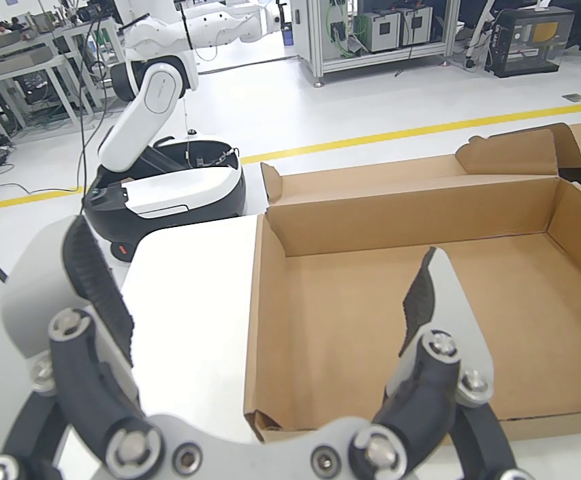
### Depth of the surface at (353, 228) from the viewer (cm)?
37.8 centimetres.

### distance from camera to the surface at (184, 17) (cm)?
92.8 centimetres.

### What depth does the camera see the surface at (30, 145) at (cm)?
275.9 centimetres.

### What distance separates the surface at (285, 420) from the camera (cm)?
24.0 centimetres.

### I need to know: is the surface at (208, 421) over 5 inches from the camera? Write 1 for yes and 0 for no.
1

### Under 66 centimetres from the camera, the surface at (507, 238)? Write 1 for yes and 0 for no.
1

